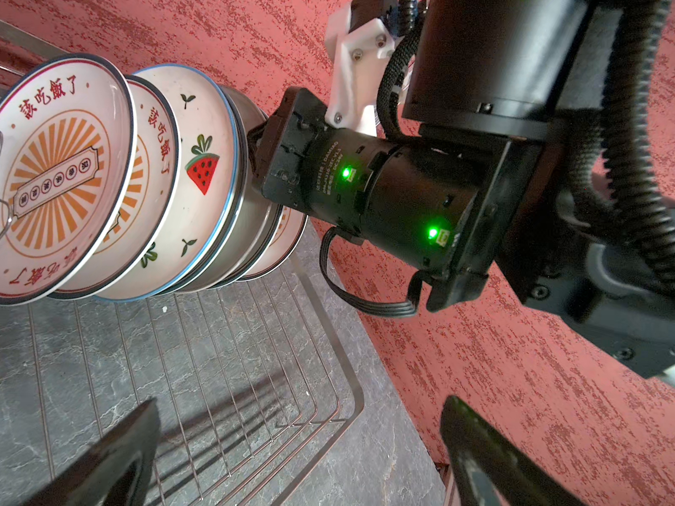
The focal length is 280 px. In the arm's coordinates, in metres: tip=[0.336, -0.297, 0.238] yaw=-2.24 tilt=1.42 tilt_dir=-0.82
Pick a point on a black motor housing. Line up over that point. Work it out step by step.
Black motor housing: pixel (336, 174)
Going straight down, the gripper lands: below the picture
Gap right in the picture ≈ -0.004 m
Gap up in the picture ≈ 0.112 m
Picture right, in the arm's axes = (cos(yaw), sin(yaw)) = (cos(-2.24), sin(-2.24)) = (-0.620, -0.784)
Picture up, in the arm's axes = (-sin(yaw), cos(yaw)) = (0.784, -0.620)
Move = gap right × picture right + gap up × picture up = -0.004 × (-0.620, -0.784) + 0.112 × (0.784, -0.620) = (0.090, -0.066) m
Goal = tip + move = (0.336, -0.297) + (0.090, -0.066) = (0.426, -0.363) m
Distance to move = √(0.090² + (-0.066)²) = 0.112 m
Lined up already (within 0.02 m)? 0.112 ≥ 0.02, so no
